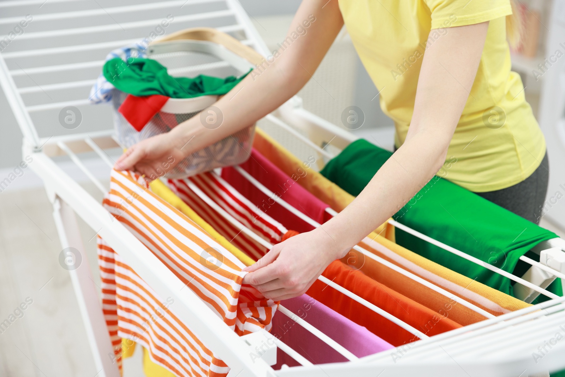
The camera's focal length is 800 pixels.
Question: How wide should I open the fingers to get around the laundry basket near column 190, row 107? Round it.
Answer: approximately 0.3 meters

